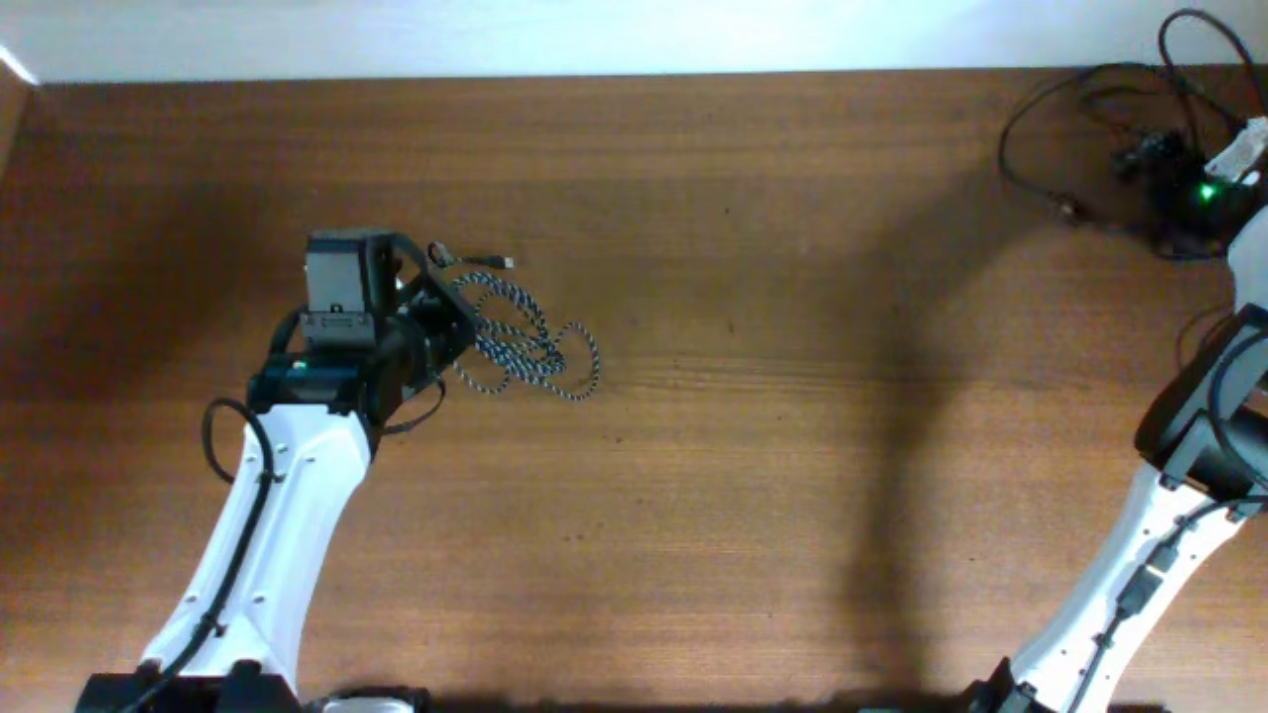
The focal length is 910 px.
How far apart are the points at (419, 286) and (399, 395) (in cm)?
13.7
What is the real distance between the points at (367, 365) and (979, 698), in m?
0.523
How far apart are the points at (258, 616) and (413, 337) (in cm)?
28.6
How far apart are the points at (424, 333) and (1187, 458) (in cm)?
56.2
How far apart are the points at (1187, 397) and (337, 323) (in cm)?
59.1
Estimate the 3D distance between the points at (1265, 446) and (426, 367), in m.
0.606
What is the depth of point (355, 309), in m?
0.616
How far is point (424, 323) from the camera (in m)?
0.720
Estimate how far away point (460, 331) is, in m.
0.735
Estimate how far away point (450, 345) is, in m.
0.740
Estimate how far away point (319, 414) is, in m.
0.546
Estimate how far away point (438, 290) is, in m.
0.730
